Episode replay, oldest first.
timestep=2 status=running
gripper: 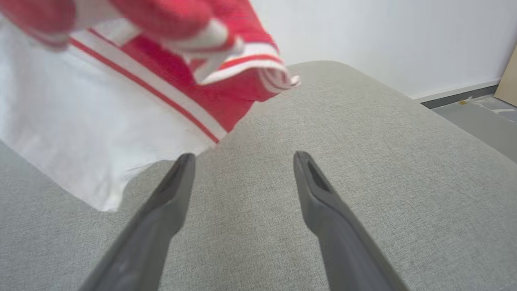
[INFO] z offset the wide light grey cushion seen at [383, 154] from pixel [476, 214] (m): 0.060
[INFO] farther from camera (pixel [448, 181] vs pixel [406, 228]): pixel [448, 181]
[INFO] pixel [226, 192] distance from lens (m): 0.246
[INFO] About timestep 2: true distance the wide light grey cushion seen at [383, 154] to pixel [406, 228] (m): 0.090
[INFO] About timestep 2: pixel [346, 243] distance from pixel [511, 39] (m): 1.190
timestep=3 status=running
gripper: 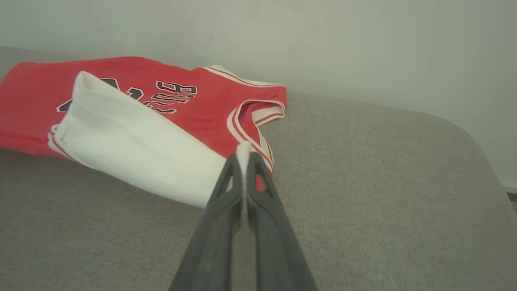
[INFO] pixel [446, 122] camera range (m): 0.409
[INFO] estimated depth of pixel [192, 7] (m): 0.491
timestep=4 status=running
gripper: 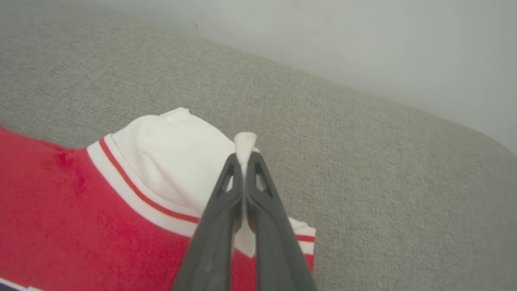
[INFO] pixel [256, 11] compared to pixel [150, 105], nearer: pixel [150, 105]
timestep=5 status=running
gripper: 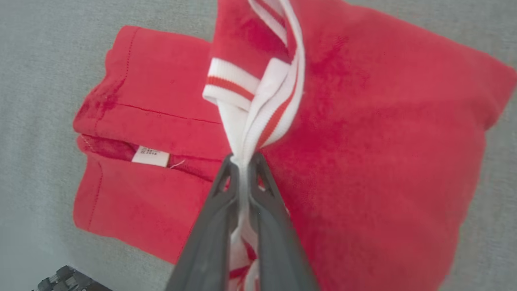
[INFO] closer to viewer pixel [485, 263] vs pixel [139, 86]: pixel [485, 263]
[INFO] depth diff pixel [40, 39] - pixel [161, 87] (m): 0.062
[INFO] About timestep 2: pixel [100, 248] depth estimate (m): 0.209
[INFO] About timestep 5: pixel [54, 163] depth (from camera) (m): 0.226
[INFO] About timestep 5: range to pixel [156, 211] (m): 0.177
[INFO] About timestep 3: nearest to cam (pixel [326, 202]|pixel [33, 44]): pixel [326, 202]
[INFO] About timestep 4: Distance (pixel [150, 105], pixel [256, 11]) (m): 0.275
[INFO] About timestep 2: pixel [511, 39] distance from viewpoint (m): 0.809
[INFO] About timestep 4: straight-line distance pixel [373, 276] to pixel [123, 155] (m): 0.186
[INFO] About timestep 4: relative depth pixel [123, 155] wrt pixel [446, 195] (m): -0.064
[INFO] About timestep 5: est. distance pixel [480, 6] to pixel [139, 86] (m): 0.249
